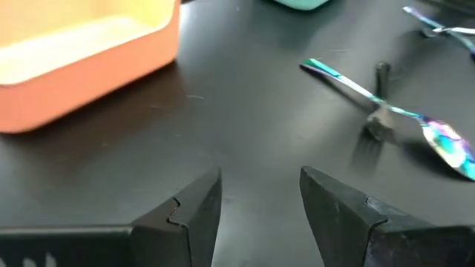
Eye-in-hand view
How far off are the gripper fingertips from the iridescent spoon bowl at column 447, row 143, in inches? -> 7.6 inches
